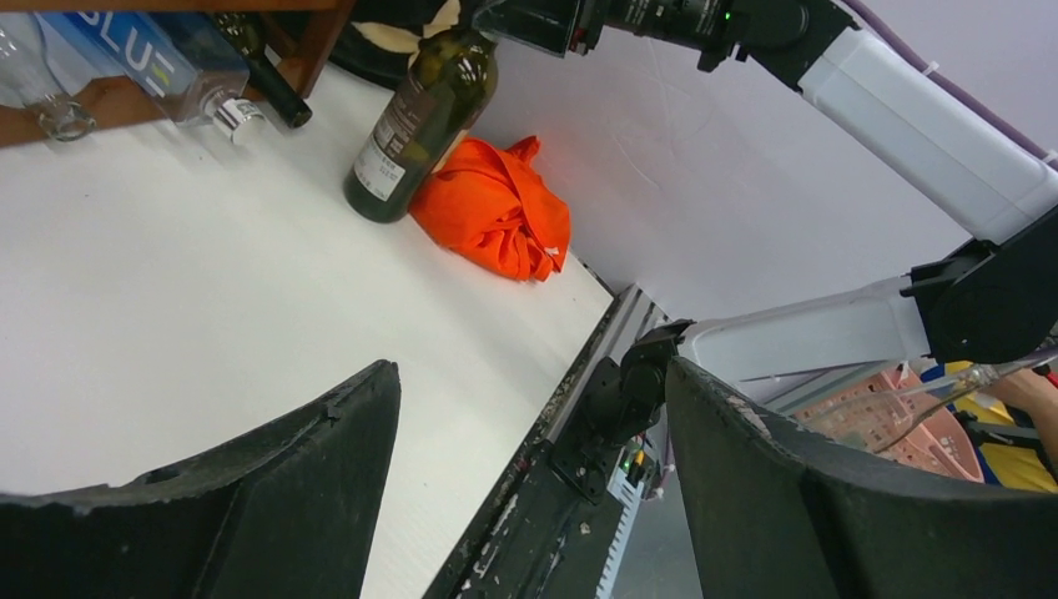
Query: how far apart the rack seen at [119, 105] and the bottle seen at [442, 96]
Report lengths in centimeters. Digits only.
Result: 25.6
